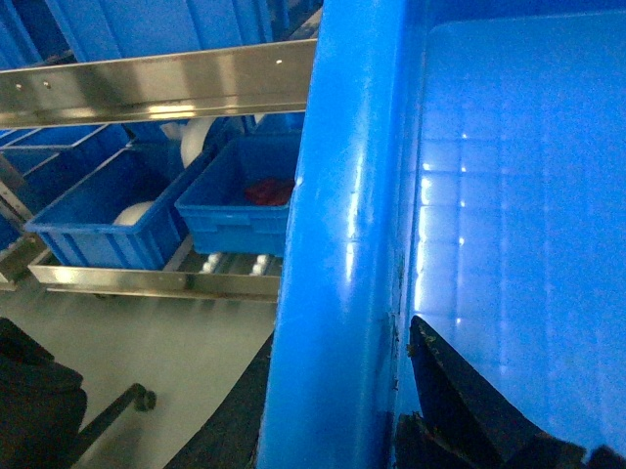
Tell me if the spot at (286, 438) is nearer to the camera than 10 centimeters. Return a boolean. true
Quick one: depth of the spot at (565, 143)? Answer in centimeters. 22.8
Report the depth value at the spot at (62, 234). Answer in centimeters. 101.6
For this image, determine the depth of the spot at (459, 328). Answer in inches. 8.1
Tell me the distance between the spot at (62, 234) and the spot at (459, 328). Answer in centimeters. 110.2
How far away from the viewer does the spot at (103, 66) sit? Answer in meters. 0.589
